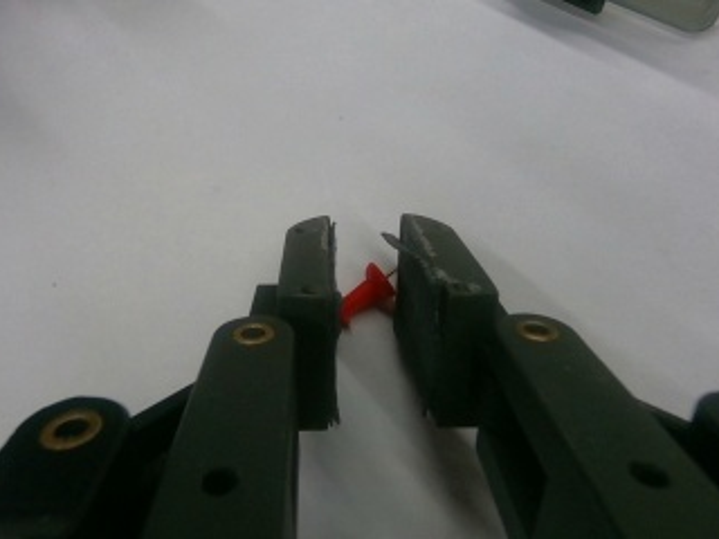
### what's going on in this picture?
two dark gripper fingers are positioned around a small red push pin on a white surface.

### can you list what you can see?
a red push pin, a dark two-fingered gripper, a white surface and part of a greenish see-through object at the top right.

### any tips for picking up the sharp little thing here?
grip it gently by its plastic body and keep clear of the pointed metal end.

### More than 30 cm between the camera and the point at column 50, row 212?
no

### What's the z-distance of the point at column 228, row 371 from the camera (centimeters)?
6.2 cm

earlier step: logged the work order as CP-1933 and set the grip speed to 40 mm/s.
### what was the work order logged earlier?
it was CP-1933

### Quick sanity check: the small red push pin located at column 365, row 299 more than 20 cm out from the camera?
no

